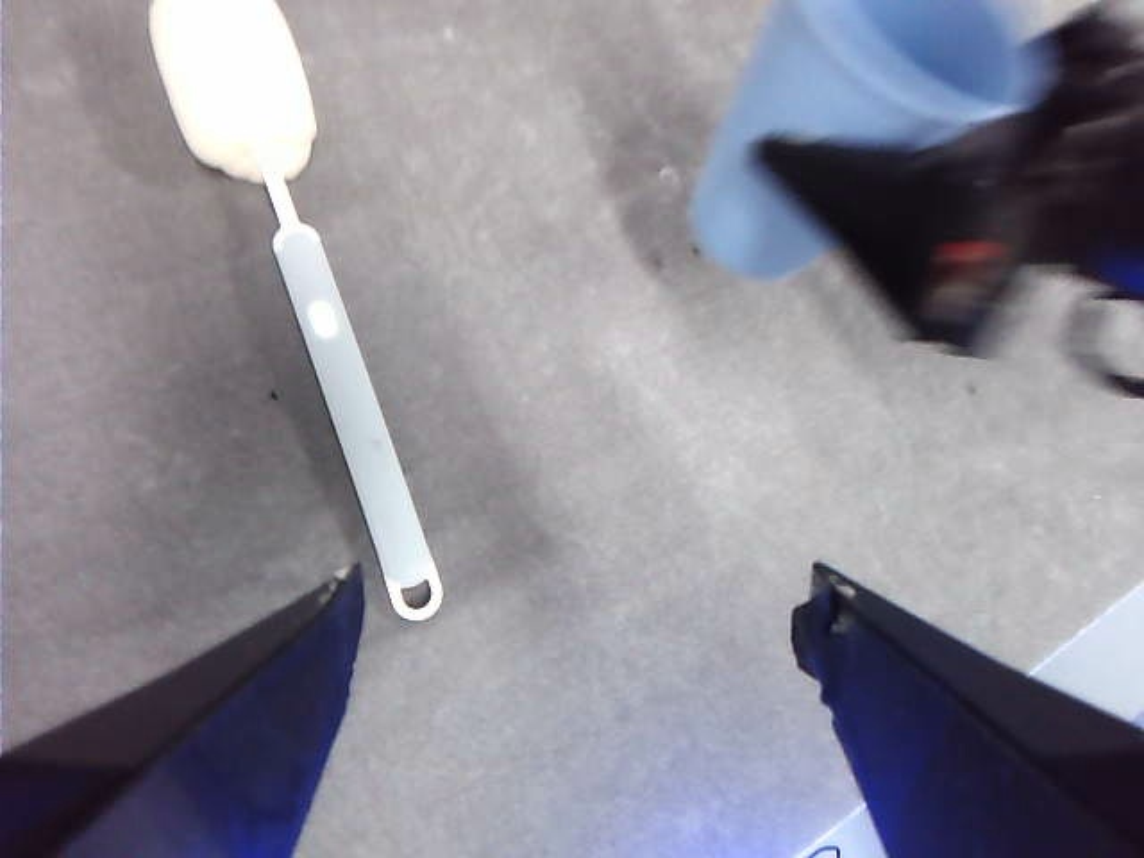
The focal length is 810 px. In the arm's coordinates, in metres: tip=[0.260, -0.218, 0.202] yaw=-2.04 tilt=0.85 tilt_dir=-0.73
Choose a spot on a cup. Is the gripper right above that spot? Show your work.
Cup: at (839, 126)
Going straight down, the gripper lands at: (444, 726)
Error right in the picture ~ 0.097 m
Error up in the picture ~ 0.169 m
Picture right, in the arm's axes = (cos(yaw), sin(yaw)) = (cos(-2.04), sin(-2.04)) = (-0.452, -0.892)
Picture up, in the arm's axes = (-sin(yaw), cos(yaw)) = (0.892, -0.452)
Move = error right * picture right + error up * picture up = 0.097 * (-0.452, -0.892) + 0.169 * (0.892, -0.452) = (0.107, -0.163) m
New position = tip + move = (0.260, -0.218) + (0.107, -0.163) = (0.367, -0.381) m
Distance to move = sqrt(0.107**2 + (-0.163)**2) = 0.195 m
Lined up (within 0.02 m)? 0.195 >= 0.02, so no
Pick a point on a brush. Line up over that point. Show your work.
Brush: at (342, 394)
Going straight down, the gripper lands at: (444, 726)
Error right in the picture ~ -0.052 m
Error up in the picture ~ 0.124 m
Picture right, in the arm's axes = (cos(yaw), sin(yaw)) = (cos(-2.04), sin(-2.04)) = (-0.452, -0.892)
Picture up, in the arm's axes = (-sin(yaw), cos(yaw)) = (0.892, -0.452)
Move = error right * picture right + error up * picture up = -0.052 * (-0.452, -0.892) + 0.124 * (0.892, -0.452) = (0.134, -0.010) m
New position = tip + move = (0.260, -0.218) + (0.134, -0.010) = (0.394, -0.228) m
Distance to move = sqrt(0.134**2 + (-0.010)**2) = 0.134 m
Already lined up (within 0.02 m)? 0.134 >= 0.02, so no
